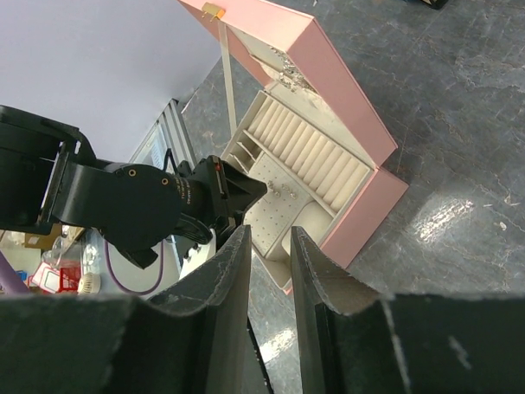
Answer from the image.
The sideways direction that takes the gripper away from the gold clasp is right.
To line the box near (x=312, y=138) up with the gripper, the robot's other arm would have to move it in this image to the left.
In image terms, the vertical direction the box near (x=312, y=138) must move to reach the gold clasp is up.
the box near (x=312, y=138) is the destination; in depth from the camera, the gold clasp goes farther
